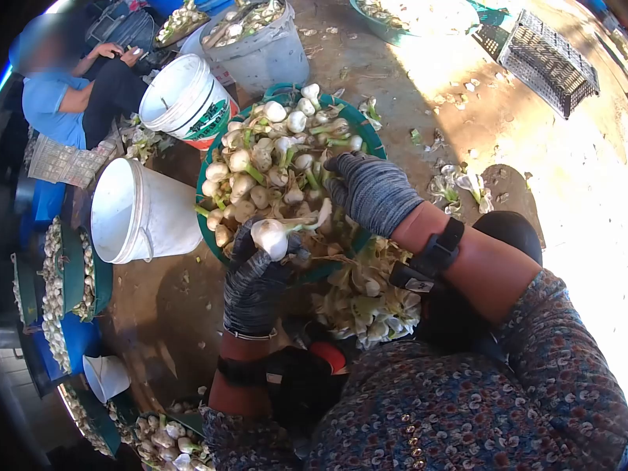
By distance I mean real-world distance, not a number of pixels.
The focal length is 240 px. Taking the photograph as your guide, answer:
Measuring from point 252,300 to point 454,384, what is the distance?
252 millimetres

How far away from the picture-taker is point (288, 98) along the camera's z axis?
0.624 m

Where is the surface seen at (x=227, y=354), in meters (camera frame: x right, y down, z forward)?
(-0.113, 0.150, 0.268)

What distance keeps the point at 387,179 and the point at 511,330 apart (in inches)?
9.55

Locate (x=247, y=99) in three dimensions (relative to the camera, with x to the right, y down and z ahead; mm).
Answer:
(-284, -559, 856)

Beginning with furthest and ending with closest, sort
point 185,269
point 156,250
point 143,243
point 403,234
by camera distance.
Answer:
point 185,269
point 156,250
point 143,243
point 403,234

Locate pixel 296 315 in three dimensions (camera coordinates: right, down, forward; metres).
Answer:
(-0.055, 0.245, 0.716)

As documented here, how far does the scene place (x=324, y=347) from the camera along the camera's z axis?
2.001ft

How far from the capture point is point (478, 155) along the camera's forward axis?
24.71 inches

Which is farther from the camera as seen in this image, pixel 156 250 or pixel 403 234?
pixel 156 250

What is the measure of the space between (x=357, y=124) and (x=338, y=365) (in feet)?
2.128

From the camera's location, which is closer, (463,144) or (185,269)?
(463,144)

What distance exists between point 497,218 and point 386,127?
0.528 meters

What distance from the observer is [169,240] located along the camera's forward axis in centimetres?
65.9

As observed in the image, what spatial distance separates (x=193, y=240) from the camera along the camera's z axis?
0.801 meters

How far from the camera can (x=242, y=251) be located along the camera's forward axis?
29.9 cm

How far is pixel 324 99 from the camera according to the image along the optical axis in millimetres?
588

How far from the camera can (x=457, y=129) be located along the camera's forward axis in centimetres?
65.1

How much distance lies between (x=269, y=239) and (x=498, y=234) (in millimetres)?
328

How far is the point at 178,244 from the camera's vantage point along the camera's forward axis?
719 mm

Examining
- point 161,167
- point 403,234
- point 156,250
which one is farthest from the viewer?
point 161,167

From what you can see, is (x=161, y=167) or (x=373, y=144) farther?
(x=161, y=167)

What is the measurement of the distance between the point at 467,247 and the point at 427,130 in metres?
0.617
